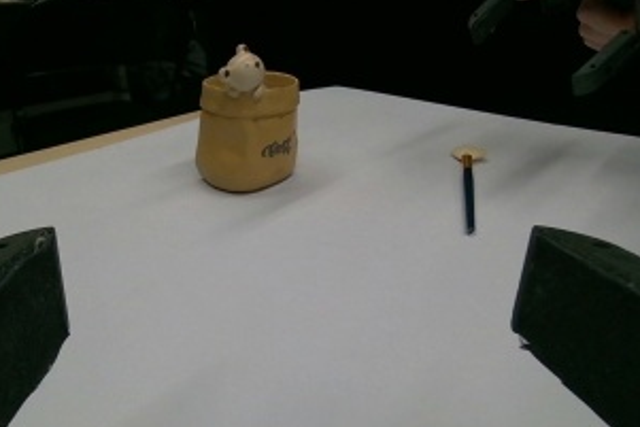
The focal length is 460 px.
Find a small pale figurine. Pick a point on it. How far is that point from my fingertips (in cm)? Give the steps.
Where the fingertips would meet: pixel (298, 250), depth ~ 11.2 cm
Small pale figurine: pixel (243, 73), depth ~ 31.0 cm
Forward = object depth - fingertip depth = 31.0 - 11.2 = 19.8 cm
Right of the fingertips ~ -1.9 cm
Down from the fingertips ~ -11.6 cm
Total distance = sqrt(forward**2 + right**2 + down**2) = sqrt(19.8**2 + (-1.9)**2 + (-11.6)**2) = 23.0 cm
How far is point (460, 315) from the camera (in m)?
0.235
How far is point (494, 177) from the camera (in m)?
0.393
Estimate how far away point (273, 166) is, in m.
0.360
